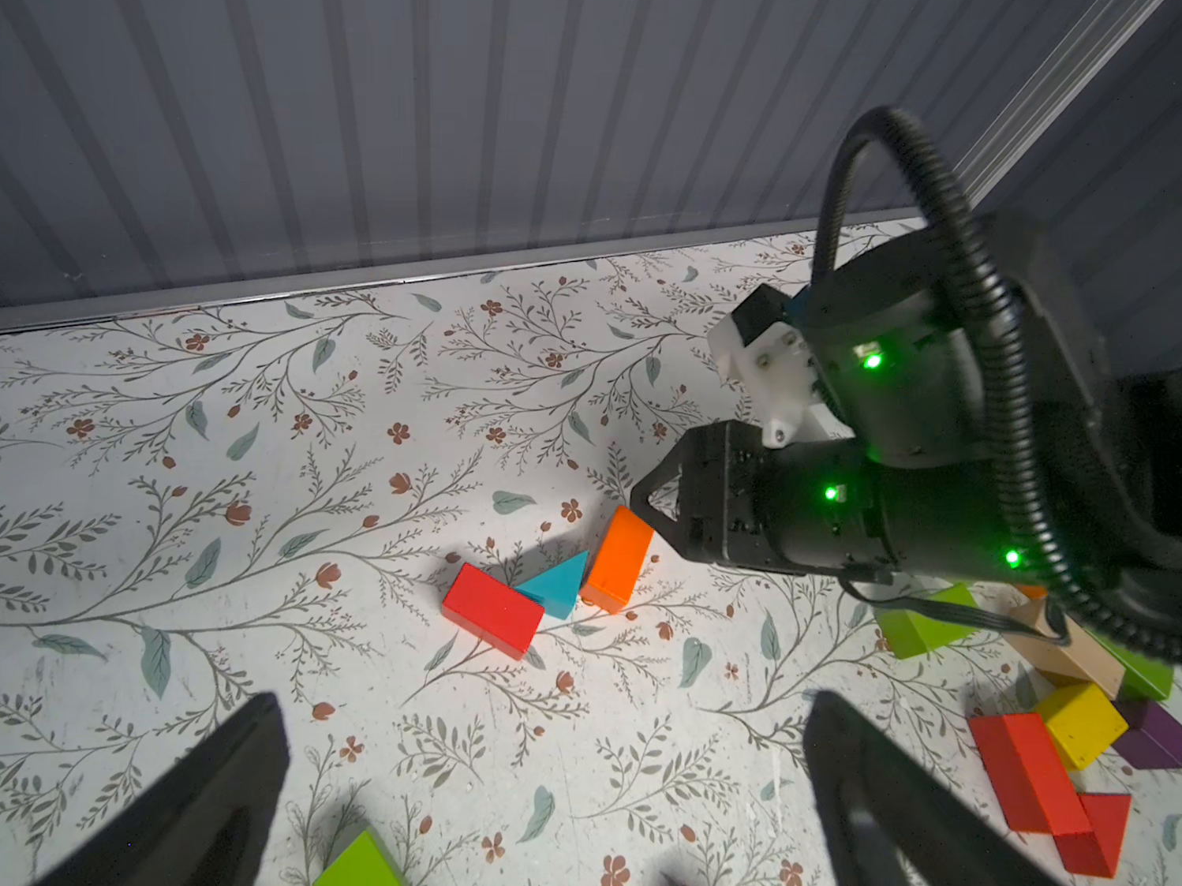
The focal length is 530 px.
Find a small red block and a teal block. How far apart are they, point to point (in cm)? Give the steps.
Small red block: at (488, 606), depth ≈ 32.5 cm
Teal block: at (551, 589), depth ≈ 33.4 cm
Gap in the image plane ≈ 3.9 cm
Depth gap = 33.4 - 32.5 = 0.9 cm
Distance = sqrt(gap in the image plane^2 + depth gap^2) = sqrt(3.9^2 + 0.9^2) = 4.0 cm
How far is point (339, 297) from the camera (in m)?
0.464
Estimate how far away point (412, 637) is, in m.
0.335
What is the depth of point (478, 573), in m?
0.334
